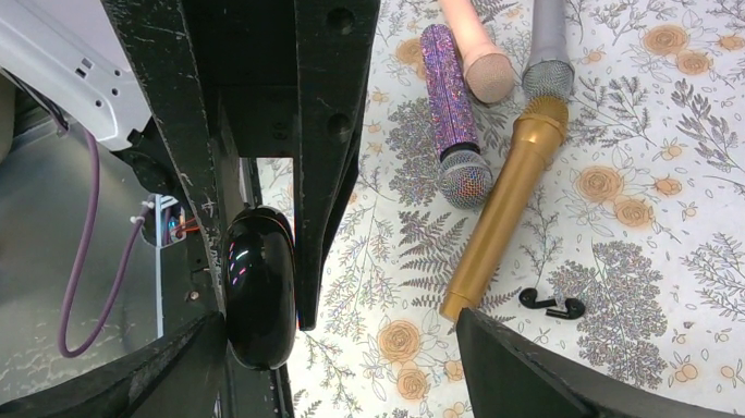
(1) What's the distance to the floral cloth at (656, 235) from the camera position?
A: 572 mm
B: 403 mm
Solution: B
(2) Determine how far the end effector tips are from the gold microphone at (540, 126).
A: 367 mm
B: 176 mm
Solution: A
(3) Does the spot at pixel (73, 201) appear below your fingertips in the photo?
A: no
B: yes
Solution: A
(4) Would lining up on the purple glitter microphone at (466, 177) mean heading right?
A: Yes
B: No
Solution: A
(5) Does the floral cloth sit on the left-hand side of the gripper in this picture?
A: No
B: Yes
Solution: A
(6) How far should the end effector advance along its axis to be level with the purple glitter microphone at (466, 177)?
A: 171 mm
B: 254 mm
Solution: B
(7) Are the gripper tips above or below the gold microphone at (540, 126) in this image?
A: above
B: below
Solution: B
